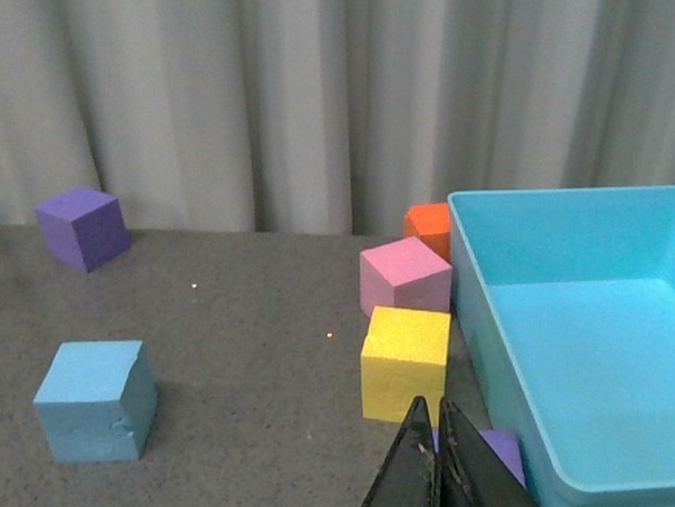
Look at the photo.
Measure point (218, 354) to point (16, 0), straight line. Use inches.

14.9 in

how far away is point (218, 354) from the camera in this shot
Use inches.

20.6 in

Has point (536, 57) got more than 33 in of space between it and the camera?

No

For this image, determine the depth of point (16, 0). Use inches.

23.0 in

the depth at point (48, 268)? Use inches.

25.6 in

